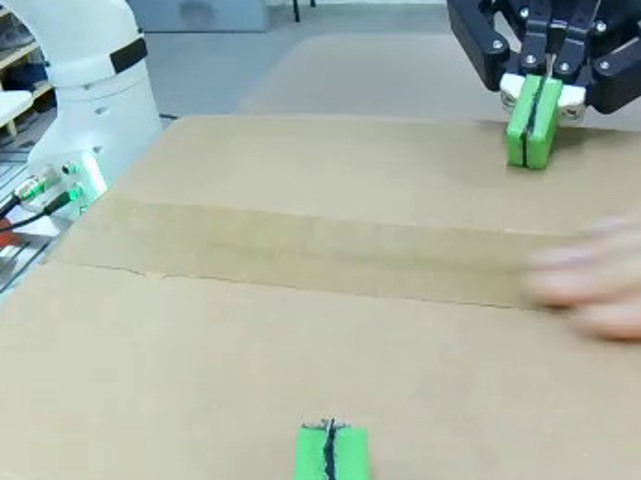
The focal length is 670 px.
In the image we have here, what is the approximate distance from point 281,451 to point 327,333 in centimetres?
5.1

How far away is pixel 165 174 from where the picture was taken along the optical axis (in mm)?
316

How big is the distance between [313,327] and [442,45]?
1.970 ft

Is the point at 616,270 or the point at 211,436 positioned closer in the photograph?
the point at 211,436

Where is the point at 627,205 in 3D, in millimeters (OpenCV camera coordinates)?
(125, -15, 254)

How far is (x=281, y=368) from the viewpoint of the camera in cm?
19.8

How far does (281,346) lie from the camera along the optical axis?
207mm

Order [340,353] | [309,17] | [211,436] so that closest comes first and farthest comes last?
[211,436] < [340,353] < [309,17]

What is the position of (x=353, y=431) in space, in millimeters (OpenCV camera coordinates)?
(7, 40, 135)

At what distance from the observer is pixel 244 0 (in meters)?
3.72

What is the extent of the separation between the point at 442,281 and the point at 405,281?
1.3 centimetres

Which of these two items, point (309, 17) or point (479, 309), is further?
point (309, 17)

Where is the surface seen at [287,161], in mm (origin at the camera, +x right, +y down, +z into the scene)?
(-15, -37, 312)

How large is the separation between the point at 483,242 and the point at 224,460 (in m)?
0.13

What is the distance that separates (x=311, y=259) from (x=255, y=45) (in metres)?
3.50

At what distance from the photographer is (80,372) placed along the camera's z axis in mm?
203

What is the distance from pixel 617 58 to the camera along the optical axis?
0.28 meters

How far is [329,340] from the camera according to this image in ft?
0.68

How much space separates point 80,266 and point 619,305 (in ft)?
0.66

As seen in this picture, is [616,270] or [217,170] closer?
[616,270]

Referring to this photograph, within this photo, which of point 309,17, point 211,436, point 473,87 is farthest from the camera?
point 309,17

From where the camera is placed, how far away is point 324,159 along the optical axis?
31.0 centimetres

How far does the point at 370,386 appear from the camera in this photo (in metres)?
0.19
